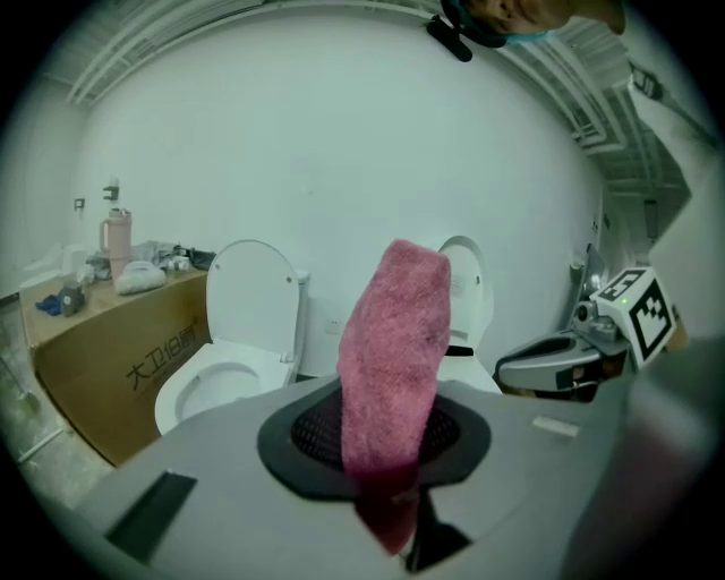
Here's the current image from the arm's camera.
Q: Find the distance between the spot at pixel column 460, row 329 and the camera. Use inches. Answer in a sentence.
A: From where the picture was taken, the spot at pixel column 460, row 329 is about 30.0 inches away.
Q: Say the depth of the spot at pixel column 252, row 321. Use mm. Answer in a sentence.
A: The distance from the camera to the spot at pixel column 252, row 321 is 535 millimetres.
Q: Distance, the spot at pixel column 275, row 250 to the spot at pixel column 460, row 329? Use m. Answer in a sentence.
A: Measured in 3D, the distance from the spot at pixel column 275, row 250 to the spot at pixel column 460, row 329 is 0.850 metres.
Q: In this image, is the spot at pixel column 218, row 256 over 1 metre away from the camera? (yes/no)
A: No.
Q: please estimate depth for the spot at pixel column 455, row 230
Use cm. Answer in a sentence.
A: The spot at pixel column 455, row 230 appears at a camera distance of 76.5 centimetres.
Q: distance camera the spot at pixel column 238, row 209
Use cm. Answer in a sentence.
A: Looking through the camera, the spot at pixel column 238, row 209 is about 64.1 centimetres away.
